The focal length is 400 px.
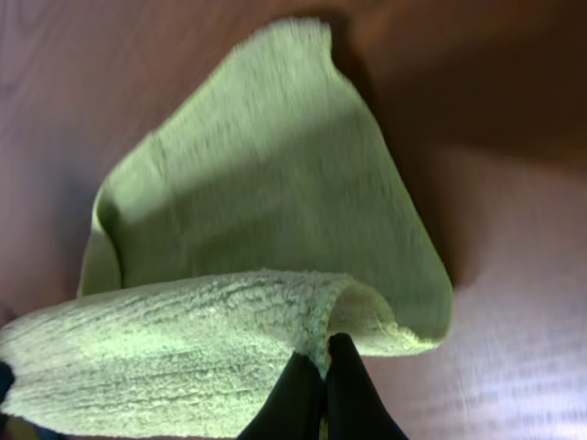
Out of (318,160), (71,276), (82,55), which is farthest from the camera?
(71,276)

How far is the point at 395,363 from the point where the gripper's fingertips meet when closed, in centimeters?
9.7

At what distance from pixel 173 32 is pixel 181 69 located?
2.2 cm

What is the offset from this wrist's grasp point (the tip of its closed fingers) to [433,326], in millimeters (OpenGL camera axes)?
(50, -9, -62)

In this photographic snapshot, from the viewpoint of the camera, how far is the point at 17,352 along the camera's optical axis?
9.53 inches

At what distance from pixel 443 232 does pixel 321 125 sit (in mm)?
72

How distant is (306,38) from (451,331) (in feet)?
0.468

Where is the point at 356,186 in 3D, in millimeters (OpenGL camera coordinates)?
(28, 15, -174)

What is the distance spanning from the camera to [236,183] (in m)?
0.217

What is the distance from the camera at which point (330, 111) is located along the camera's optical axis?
0.579ft

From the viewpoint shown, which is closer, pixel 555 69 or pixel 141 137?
pixel 555 69

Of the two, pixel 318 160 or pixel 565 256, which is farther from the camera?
pixel 318 160

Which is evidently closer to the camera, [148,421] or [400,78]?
[400,78]

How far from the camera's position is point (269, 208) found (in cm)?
20.5

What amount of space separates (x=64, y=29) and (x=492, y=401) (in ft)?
1.236

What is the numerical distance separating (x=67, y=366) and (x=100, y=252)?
0.361ft

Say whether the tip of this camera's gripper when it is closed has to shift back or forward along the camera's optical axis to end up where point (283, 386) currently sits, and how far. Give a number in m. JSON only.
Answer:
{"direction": "back", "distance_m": 0.028}

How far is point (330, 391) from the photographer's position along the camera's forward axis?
0.216 ft

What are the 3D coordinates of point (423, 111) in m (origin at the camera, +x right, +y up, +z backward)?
(0.051, 0.043, -0.152)

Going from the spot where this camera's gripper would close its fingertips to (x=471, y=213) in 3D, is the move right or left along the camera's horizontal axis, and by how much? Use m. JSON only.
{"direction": "right", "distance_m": 0.061}

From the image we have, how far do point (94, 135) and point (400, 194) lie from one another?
0.828 ft

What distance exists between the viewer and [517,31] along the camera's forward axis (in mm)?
128

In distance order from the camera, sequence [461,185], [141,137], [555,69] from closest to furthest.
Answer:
[555,69] → [461,185] → [141,137]

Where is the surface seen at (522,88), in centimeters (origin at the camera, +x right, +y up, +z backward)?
(7.9, 4.5, -12.9)

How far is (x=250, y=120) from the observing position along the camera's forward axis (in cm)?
20.6

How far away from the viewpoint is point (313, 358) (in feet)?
0.257

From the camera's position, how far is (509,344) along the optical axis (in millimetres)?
145
